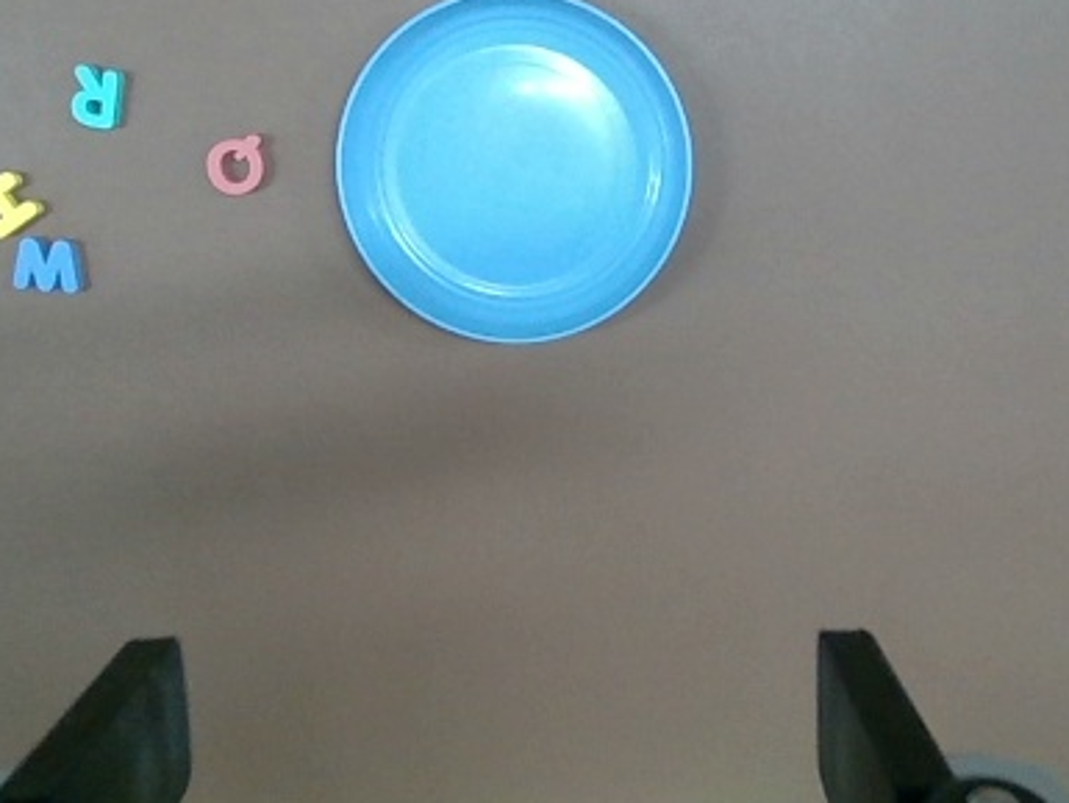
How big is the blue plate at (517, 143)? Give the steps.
True size ≈ 19.5 cm
Opposite edges: (389, 40), (638, 290)
Apparent size = √((638 - 389)² + (290 - 40)²) = 353 px
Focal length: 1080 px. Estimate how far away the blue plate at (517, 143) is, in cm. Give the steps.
Depth = focal length × true size / apparent size = 1080 × 19.5 / 353 = 59.7 cm
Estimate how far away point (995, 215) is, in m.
0.616
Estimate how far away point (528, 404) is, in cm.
64.1
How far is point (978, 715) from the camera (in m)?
0.665
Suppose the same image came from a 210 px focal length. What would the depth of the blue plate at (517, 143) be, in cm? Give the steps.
Depth = focal length × true size / apparent size = 210 × 19.5 / 353 = 11.6 cm
